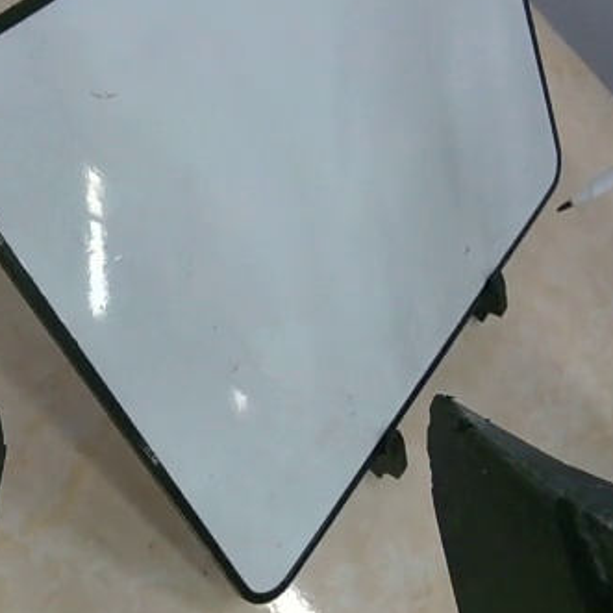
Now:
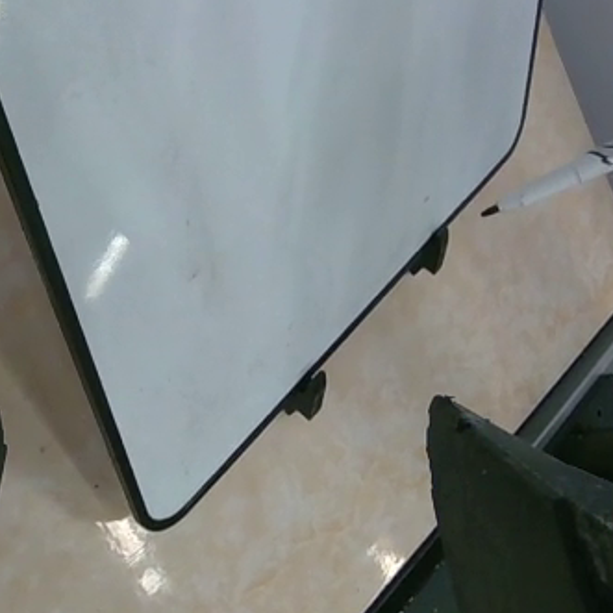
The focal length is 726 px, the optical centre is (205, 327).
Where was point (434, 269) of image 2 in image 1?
[499, 312]
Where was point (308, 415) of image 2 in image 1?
[396, 475]
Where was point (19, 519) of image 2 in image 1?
[140, 611]
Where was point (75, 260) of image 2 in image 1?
[119, 378]
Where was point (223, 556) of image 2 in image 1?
out of view
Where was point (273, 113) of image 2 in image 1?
[272, 220]
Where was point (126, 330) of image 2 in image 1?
[182, 426]
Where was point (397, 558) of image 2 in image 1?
hidden
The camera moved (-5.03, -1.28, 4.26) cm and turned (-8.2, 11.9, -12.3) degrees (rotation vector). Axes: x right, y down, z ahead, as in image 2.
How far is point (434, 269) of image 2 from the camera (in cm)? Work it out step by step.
In image 1: (499, 312)
Lens distortion: small
Corrected for the turn = (499, 312) rotated by (8.2, -11.9, 12.3) degrees = (345, 256)
Shift in x = 345 − 434 = -89 px
Pixels from centre = 345 − 205 = 140 px
Depth = (focal length × move right − pixels from centre × move ahead) ÷ shift = (726 × (-5.03) − 140 × 4.26) ÷ (-89) = (-3651.78 − 596.4) ÷ (-89) = -4248.18 ÷ (-89) = 47.7 cm
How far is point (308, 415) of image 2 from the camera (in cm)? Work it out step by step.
In image 1: (396, 475)
Lens distortion: small
Corrected for the turn = (396, 475) rotated by (8.2, -11.9, 12.3) degrees = (217, 387)
Shift in x = 217 − 308 = -91 px
Pixels from centre = 217 − 205 = 12 px
Depth = (focal length × move right − pixels from centre × move ahead) ÷ shift = (726 × (-5.03) − 12 × 4.26) ÷ (-91) = (-3651.78 − 51.12) ÷ (-91) = -3702.9 ÷ (-91) = 40.7 cm
